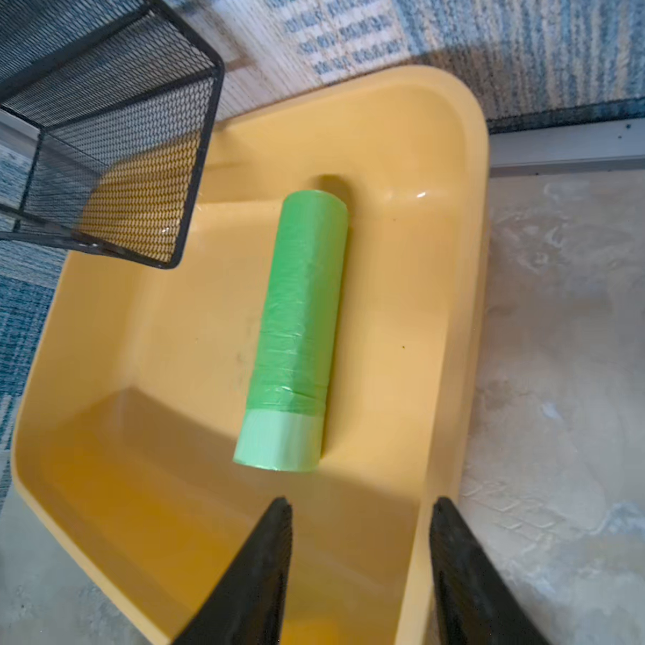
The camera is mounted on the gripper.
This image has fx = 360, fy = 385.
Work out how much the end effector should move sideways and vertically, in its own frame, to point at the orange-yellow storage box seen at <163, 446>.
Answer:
0.167 meters left / 0.135 meters down
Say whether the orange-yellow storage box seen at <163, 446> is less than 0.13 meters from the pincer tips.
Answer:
No
